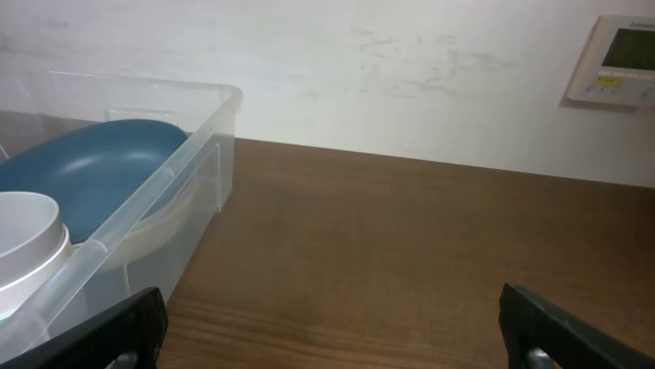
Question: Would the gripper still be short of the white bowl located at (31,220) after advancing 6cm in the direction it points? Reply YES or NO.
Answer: YES

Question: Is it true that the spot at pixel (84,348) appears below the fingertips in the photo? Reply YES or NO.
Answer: YES

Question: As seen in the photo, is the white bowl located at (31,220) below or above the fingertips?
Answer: Above

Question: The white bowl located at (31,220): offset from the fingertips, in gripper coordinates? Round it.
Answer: Left by 17cm / down by 3cm / forward by 10cm

